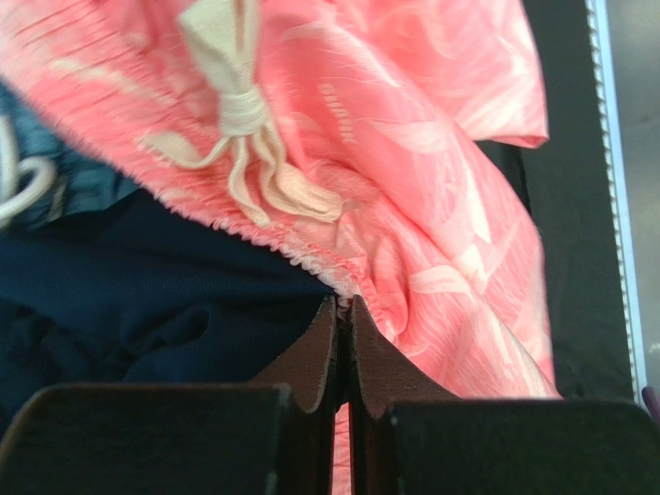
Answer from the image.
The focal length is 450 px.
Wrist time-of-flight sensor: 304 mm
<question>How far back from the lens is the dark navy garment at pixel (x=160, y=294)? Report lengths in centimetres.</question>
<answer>14.9 cm</answer>
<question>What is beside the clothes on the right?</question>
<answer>A black surface with a pale stitched-looking edge</answer>
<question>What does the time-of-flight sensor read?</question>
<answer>The time-of-flight sensor reads 304 mm.</answer>
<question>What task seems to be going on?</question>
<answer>Picking up or sorting clothes</answer>
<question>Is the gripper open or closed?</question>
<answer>Closed, or nearly so</answer>
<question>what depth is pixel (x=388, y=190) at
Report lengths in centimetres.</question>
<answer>16.2 cm</answer>
